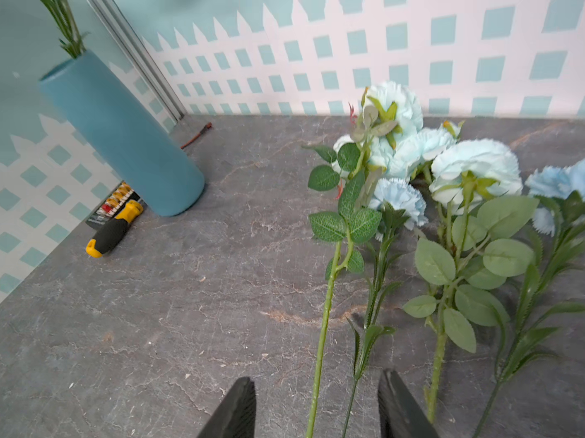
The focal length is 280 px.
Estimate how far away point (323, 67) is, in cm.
48.3
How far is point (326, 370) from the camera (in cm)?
25.6
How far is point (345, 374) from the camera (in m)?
0.25
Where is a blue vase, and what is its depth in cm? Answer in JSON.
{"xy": [93, 99], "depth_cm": 33.8}
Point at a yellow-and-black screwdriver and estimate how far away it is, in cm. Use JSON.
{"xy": [109, 235], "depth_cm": 46.0}
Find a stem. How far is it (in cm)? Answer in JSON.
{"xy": [333, 273], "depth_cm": 26.8}
